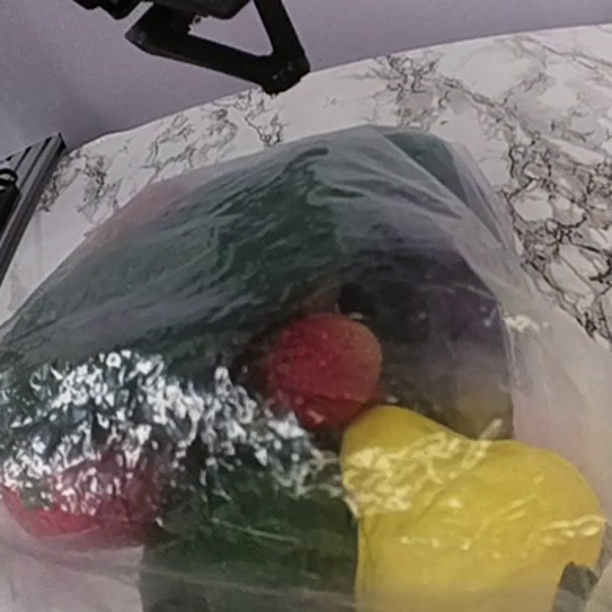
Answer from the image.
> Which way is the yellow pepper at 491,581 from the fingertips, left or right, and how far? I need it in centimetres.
2.7 cm to the right.
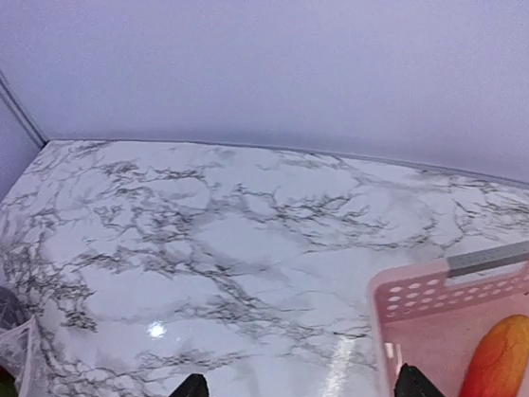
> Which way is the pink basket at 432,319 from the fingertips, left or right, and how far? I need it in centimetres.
12.6 cm to the right.
